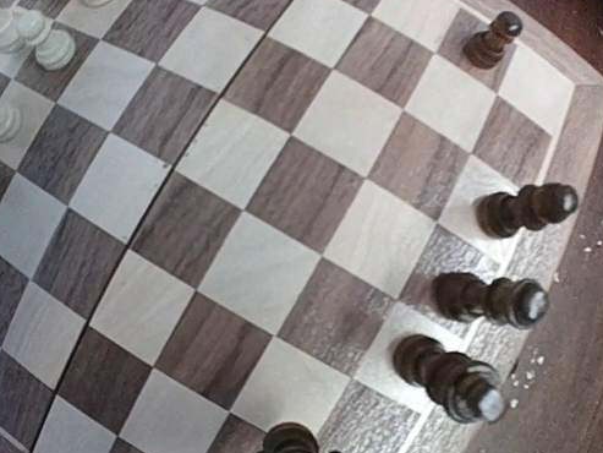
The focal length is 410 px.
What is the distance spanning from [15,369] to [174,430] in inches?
2.61

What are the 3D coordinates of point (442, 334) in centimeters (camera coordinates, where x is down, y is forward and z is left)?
(3.7, 13.5, -4.9)

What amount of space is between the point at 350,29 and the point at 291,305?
0.105 meters

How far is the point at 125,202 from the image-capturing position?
0.133 metres

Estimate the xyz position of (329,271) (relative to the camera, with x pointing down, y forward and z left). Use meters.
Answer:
(0.015, 0.135, -0.009)

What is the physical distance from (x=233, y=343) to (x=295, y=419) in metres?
0.033

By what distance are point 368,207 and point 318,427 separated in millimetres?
77

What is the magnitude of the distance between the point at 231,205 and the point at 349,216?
3.9 centimetres

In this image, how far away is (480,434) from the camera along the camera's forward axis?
6.09 inches

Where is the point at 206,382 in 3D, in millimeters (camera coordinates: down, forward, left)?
(51, 127, 32)

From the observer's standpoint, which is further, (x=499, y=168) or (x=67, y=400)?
(x=499, y=168)

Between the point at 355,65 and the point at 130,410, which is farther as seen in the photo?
the point at 355,65

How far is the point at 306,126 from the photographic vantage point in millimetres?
140

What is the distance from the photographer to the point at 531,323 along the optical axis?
91mm

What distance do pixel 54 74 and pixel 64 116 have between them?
0.071 feet

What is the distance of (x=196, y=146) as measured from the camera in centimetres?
13.7

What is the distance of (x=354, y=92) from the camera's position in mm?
143

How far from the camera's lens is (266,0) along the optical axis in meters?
0.146

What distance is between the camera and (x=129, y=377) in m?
0.125

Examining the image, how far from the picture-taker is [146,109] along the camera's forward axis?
0.137 meters
